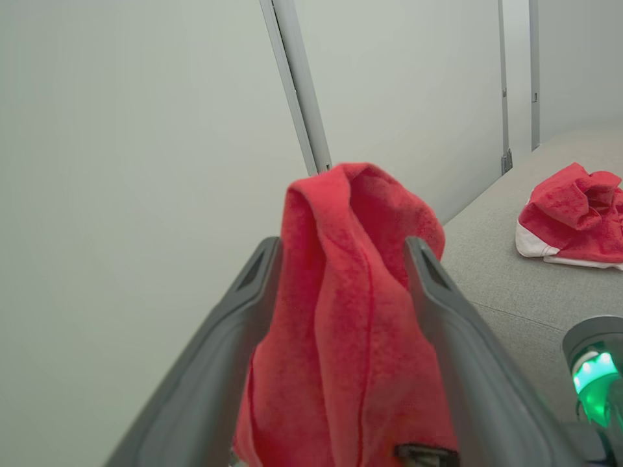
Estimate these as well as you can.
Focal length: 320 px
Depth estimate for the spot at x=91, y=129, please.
About 45.5 centimeters from the camera.
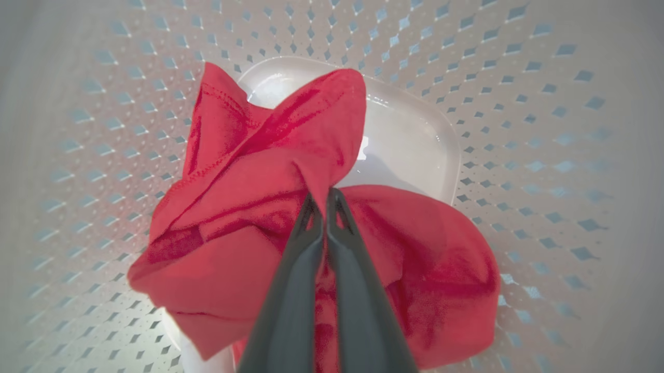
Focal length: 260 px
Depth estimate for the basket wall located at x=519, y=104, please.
About 12.0 centimeters from the camera.
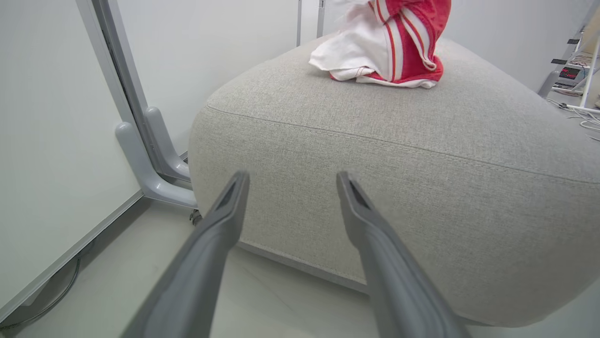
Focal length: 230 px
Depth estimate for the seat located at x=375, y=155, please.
About 24.3 centimeters from the camera.
